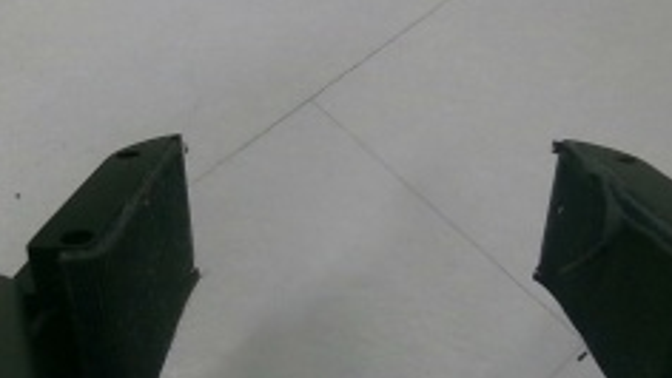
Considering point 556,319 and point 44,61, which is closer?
point 556,319

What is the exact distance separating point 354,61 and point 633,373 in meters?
0.117

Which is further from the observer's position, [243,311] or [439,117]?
[439,117]

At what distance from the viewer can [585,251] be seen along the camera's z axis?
9.9 centimetres

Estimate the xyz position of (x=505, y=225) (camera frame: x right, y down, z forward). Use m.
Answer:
(0.041, 0.009, 0.152)

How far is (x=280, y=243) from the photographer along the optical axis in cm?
14.9

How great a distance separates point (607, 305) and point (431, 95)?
9.1cm

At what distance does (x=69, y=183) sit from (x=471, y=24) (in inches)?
4.74

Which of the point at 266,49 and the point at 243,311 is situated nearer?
the point at 243,311

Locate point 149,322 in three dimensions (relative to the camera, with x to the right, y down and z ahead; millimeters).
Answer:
(-28, 20, 90)

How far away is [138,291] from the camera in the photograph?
0.279ft

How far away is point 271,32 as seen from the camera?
184 millimetres

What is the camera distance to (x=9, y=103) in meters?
0.170

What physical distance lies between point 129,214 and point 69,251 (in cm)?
1.1

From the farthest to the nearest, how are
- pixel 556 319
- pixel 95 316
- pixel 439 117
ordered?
pixel 439 117 → pixel 556 319 → pixel 95 316

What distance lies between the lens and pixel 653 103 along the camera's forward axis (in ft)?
0.562

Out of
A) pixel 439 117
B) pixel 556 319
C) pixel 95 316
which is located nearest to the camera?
pixel 95 316

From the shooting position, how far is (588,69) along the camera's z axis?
17.7 cm

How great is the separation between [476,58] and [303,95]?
51 millimetres

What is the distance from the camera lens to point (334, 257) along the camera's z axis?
0.147 m

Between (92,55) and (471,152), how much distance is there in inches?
4.31

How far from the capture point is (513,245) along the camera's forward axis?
0.489 ft

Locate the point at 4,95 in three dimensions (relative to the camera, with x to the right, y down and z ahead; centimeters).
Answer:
(-9.1, -2.6, 17.1)
